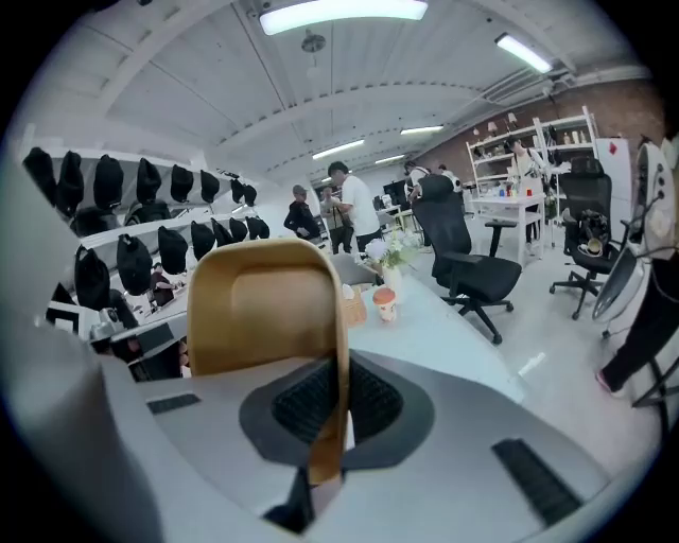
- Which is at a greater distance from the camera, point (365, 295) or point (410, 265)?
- point (410, 265)
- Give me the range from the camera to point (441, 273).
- 1.075 m
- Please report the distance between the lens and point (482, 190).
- 3.147 m
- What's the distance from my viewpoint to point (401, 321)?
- 0.570 m
